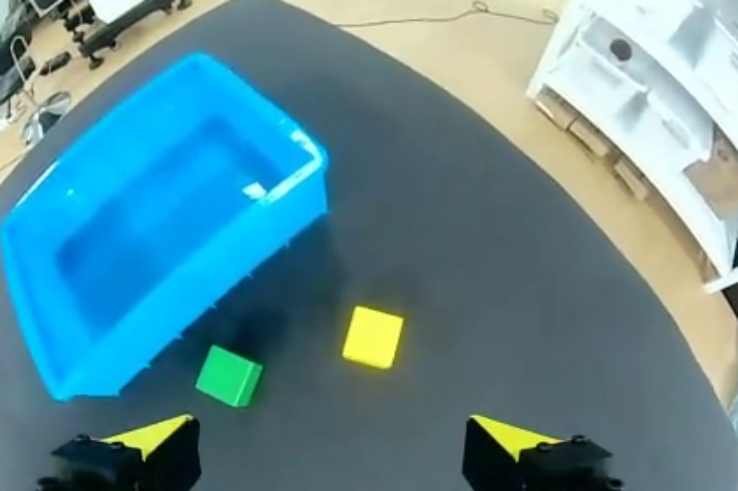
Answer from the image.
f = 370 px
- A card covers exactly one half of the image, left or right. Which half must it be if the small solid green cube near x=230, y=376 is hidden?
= left
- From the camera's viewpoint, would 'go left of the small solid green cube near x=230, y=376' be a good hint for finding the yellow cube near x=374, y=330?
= no
